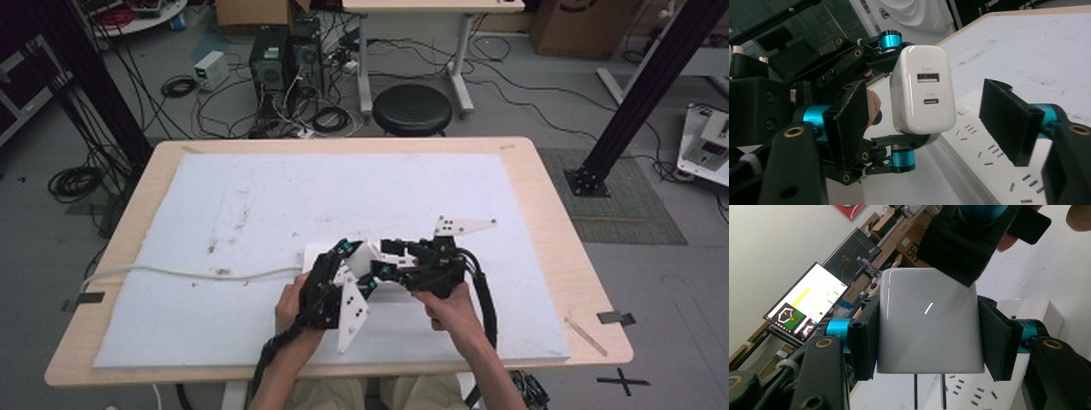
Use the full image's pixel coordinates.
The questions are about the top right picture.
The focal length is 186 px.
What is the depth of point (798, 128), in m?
0.067
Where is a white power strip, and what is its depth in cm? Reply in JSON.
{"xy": [985, 157], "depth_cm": 18.1}
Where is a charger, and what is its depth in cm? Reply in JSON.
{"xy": [922, 93], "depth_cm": 9.6}
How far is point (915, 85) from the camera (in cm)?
9.6
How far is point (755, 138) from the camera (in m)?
0.110
